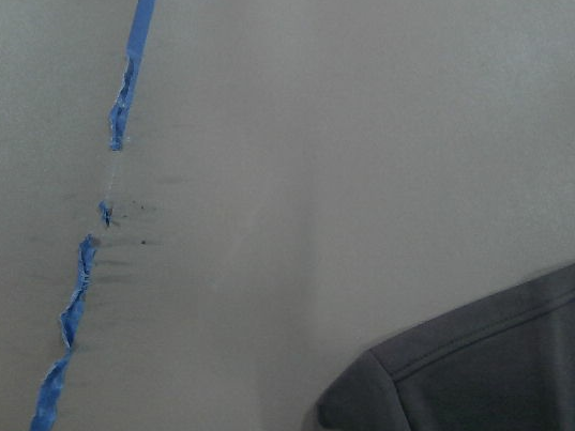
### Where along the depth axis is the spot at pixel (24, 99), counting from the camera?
Roughly 268 millimetres.

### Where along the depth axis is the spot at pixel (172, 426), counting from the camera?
Roughly 219 millimetres.

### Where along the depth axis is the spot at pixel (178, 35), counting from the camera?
Roughly 276 millimetres.

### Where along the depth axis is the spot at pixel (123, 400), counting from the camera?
Roughly 223 millimetres.

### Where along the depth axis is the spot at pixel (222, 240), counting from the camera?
Roughly 242 millimetres.

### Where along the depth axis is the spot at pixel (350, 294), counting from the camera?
Roughly 232 millimetres.

